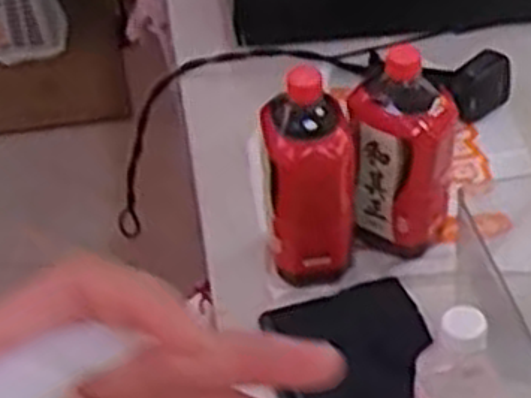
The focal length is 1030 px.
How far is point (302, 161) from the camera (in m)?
0.859
